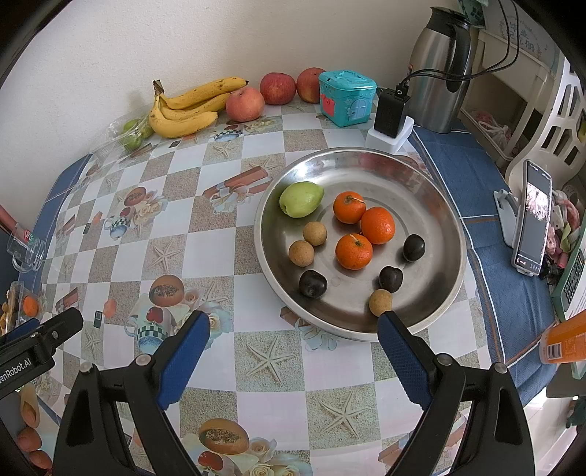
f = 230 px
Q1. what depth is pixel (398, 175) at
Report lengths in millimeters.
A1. 263 mm

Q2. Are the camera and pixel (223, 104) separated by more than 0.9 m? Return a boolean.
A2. false

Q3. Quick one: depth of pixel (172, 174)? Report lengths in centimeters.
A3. 32.2 cm

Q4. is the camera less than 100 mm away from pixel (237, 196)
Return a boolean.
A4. false

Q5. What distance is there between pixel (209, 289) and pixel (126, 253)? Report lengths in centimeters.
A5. 16.0 cm

